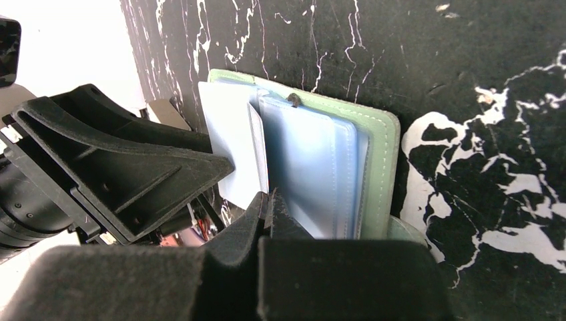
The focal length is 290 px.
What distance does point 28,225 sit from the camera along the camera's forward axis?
191 millimetres

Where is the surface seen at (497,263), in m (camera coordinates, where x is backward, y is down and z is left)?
(-0.085, 0.030, -0.064)

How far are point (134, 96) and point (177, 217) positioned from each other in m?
0.345

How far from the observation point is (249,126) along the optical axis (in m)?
0.168

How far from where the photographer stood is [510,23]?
0.066 metres

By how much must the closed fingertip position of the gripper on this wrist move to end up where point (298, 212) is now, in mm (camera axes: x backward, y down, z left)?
(-7, 9, -16)

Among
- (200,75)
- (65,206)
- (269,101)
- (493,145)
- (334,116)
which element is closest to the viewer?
(493,145)

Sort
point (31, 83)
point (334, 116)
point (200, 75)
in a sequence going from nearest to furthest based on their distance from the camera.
point (334, 116) → point (200, 75) → point (31, 83)

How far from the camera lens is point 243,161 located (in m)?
0.186

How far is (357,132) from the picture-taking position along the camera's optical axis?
0.360 ft

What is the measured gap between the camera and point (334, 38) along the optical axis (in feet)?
0.365

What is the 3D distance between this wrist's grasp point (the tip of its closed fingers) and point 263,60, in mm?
75

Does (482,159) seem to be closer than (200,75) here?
Yes

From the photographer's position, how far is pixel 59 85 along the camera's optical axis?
52.8 centimetres

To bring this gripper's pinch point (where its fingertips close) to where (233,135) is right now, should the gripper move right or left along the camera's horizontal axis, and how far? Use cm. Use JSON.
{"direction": "left", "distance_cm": 2.5}

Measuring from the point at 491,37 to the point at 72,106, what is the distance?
9.70 inches

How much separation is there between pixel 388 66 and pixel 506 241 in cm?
6.3

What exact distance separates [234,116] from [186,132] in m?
0.072

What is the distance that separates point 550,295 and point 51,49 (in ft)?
2.218

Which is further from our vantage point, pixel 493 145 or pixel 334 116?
pixel 334 116

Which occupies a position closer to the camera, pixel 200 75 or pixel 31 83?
pixel 200 75

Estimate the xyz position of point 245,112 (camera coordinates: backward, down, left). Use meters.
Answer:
(-0.170, -0.030, 0.022)

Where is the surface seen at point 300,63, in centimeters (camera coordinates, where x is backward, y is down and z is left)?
(-13.3, -4.6, -0.8)

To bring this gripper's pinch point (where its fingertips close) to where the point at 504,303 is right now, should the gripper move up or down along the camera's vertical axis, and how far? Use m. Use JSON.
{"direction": "down", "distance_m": 0.025}

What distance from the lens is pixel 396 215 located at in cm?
11.3

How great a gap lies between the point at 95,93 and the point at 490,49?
0.248 metres

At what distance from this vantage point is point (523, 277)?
8.0 cm
